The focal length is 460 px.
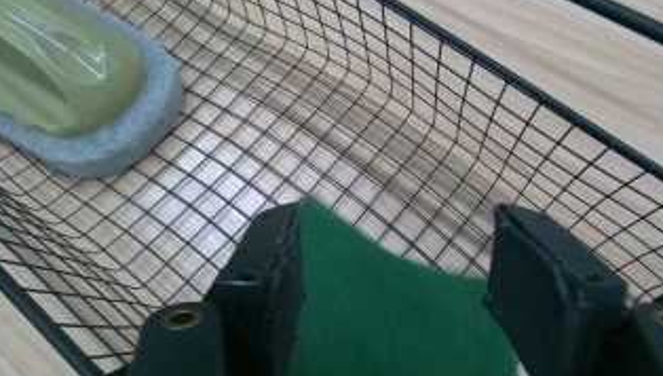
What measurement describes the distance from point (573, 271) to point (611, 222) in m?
0.159

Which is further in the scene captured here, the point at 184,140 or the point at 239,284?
the point at 184,140

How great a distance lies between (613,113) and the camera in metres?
0.225

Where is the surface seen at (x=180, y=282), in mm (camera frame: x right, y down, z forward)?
(-66, 41, 203)

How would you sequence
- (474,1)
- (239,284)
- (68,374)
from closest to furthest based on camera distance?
(239,284) < (68,374) < (474,1)

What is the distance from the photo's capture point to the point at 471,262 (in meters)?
0.196

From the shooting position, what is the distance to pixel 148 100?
220 millimetres

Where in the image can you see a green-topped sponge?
(398, 336)

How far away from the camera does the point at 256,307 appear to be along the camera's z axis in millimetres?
71

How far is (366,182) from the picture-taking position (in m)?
0.216

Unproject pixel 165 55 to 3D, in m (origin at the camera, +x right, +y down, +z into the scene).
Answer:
(-0.081, -0.064, 0.233)

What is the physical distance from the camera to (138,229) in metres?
0.215

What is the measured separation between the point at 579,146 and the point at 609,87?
0.141ft

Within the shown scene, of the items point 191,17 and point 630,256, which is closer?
point 630,256

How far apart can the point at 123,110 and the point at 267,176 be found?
7.1 centimetres

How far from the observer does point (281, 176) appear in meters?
0.220

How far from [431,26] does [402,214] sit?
0.277ft

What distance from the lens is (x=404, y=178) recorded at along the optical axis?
215 millimetres
